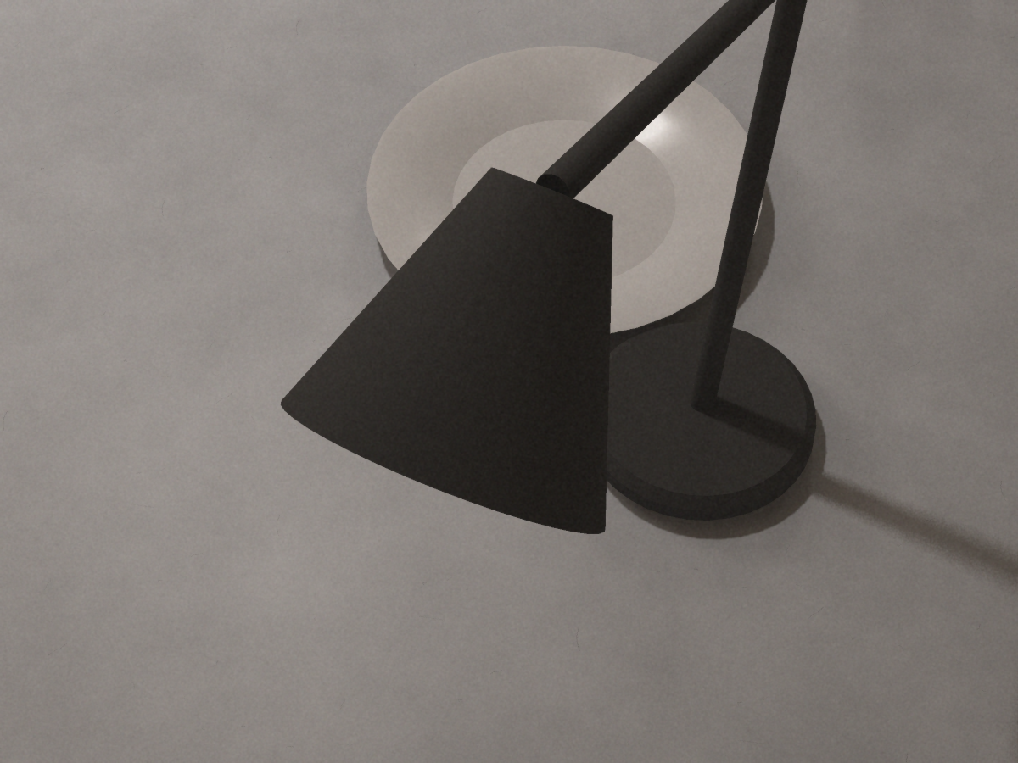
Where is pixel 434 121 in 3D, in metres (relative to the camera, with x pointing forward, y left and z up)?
(0.990, 0.040, 0.140)

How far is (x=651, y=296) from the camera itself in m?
0.914

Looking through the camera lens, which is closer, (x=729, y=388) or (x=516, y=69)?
(x=729, y=388)

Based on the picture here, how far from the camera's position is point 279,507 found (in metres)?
0.860

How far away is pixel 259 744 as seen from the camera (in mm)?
787

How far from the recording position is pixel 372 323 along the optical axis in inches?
21.32

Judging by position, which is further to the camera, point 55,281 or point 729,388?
point 55,281

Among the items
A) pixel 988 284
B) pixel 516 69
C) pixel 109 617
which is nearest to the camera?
pixel 109 617

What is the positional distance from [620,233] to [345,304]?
0.482 ft

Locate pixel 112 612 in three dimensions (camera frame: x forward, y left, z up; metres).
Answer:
(0.828, 0.179, -0.104)

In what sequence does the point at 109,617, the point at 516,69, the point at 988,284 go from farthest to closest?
the point at 516,69 > the point at 988,284 > the point at 109,617

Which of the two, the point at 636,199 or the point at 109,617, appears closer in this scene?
the point at 109,617

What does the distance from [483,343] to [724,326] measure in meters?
0.324

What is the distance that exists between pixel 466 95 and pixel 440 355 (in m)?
0.499

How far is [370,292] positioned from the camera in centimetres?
93.7

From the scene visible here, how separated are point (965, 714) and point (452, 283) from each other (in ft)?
1.228

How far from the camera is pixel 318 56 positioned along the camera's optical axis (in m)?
1.042

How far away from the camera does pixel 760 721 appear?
2.588ft

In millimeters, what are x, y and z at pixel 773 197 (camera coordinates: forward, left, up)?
(970, -140, 97)

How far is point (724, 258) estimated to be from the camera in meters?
0.809

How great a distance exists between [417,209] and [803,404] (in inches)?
9.04

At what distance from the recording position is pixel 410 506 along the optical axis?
33.79 inches

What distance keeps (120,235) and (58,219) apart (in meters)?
0.036
